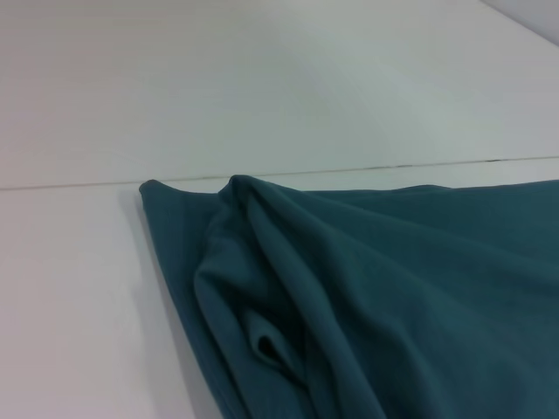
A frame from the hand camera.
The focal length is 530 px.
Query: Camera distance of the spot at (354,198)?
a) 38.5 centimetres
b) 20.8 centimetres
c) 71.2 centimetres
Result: a
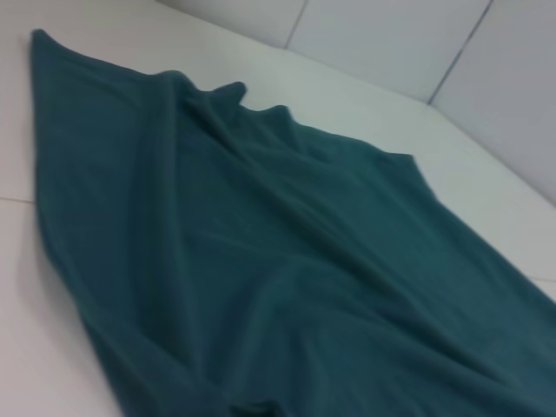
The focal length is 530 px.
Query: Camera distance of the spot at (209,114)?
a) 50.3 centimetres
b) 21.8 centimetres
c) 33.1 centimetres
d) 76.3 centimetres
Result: a
